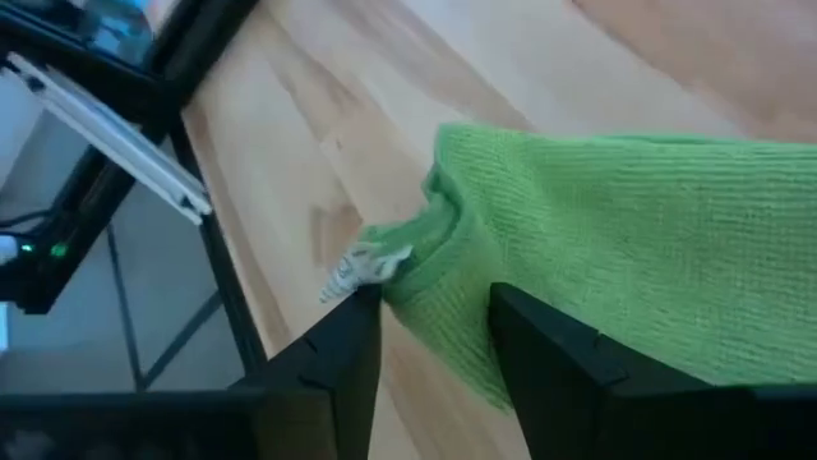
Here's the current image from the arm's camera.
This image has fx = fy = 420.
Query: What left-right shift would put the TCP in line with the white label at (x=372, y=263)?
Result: left 1.9 centimeters
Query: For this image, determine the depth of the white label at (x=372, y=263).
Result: about 10.4 centimeters
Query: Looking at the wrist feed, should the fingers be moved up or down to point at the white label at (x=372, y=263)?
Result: up
